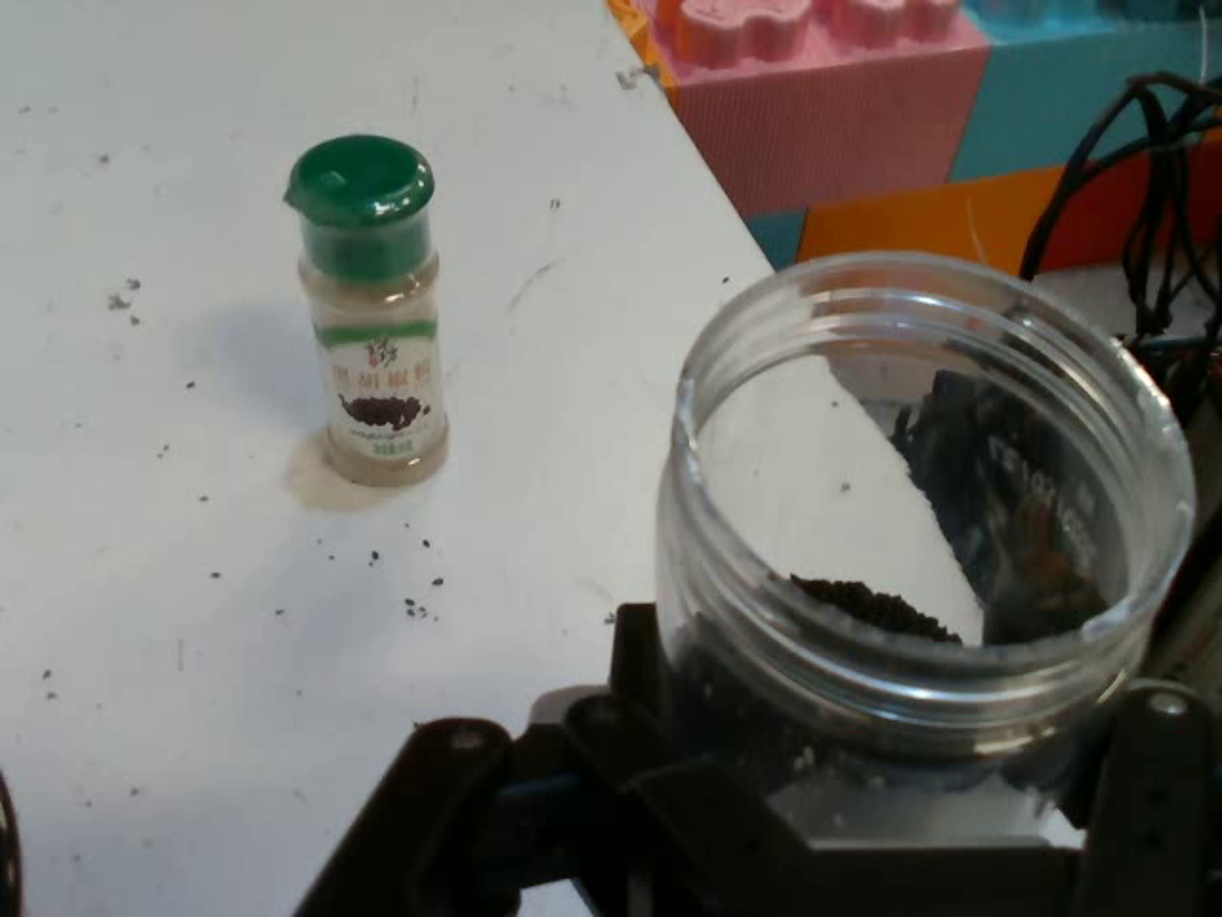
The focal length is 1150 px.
- Measured side to side, is the jar @ <358, 190> larger than 5.1 cm? (Y/N)
= N.
